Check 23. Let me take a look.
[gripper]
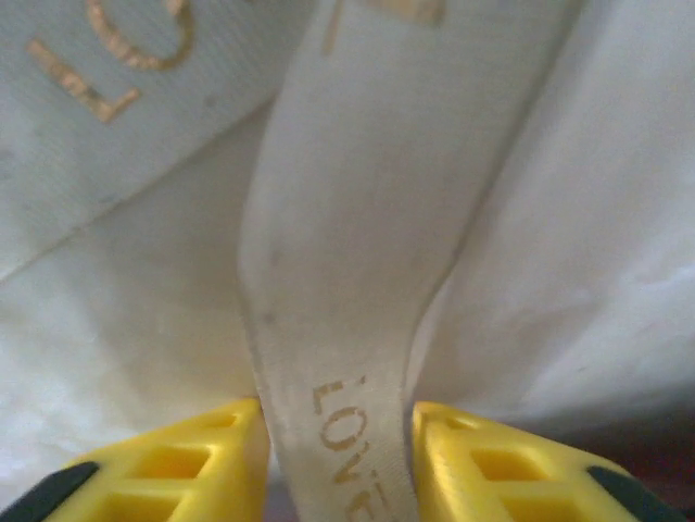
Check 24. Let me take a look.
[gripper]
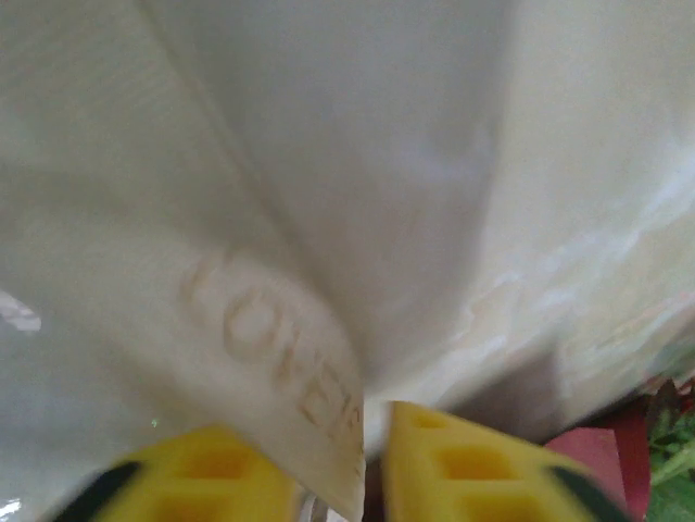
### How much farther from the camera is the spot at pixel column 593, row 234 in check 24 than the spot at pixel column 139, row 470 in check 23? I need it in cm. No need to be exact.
2 centimetres

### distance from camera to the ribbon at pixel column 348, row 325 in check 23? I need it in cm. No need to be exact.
7 centimetres

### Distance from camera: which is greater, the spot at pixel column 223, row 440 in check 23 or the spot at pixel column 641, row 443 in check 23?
The spot at pixel column 641, row 443 in check 23

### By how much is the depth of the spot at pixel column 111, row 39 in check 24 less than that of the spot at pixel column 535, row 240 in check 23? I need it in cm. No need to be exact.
3 centimetres

